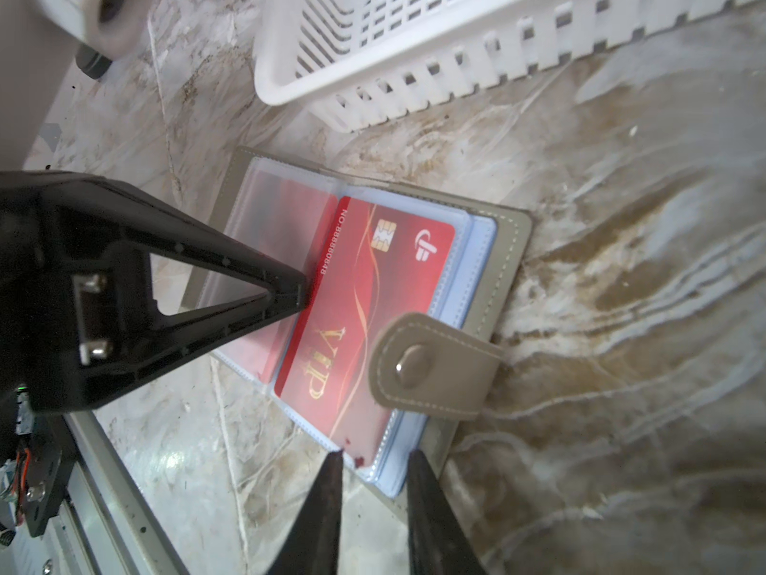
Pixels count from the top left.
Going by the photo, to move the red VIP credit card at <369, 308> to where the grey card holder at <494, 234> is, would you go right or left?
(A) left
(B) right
(B)
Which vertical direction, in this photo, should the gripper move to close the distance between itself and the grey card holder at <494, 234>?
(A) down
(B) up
(B)
